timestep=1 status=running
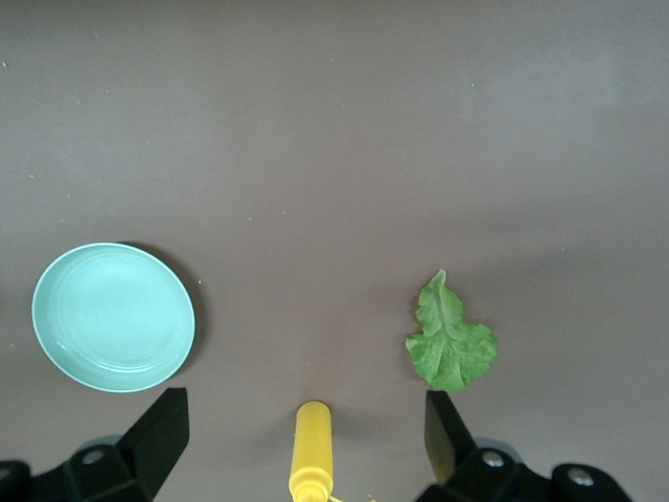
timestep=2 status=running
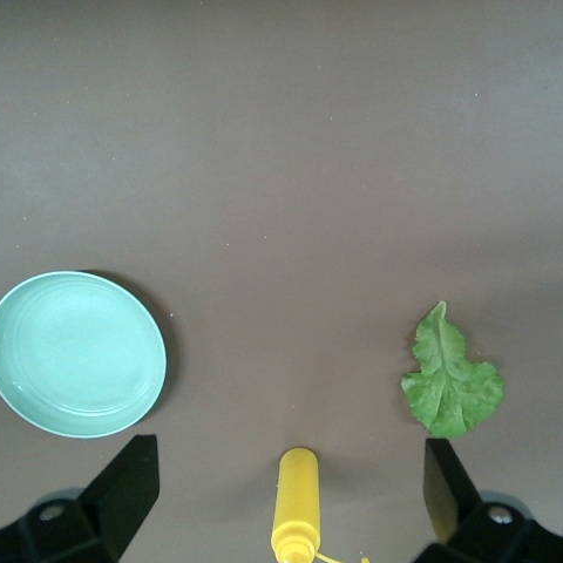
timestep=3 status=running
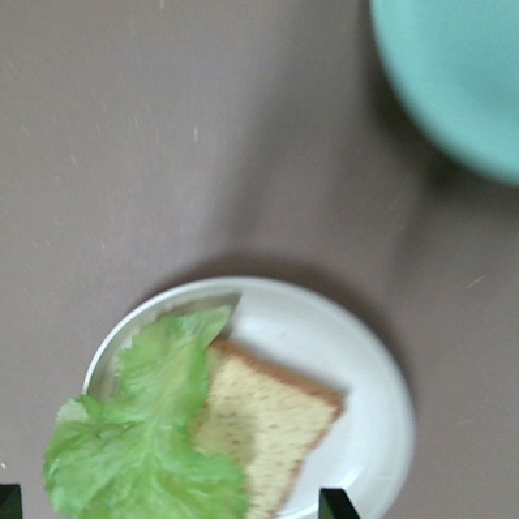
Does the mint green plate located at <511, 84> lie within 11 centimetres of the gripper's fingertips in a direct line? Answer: no
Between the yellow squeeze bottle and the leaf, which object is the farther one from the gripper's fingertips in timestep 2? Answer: the leaf
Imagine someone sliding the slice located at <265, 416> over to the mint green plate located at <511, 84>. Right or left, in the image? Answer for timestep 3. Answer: right
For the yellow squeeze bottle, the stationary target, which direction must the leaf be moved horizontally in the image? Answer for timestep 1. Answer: left
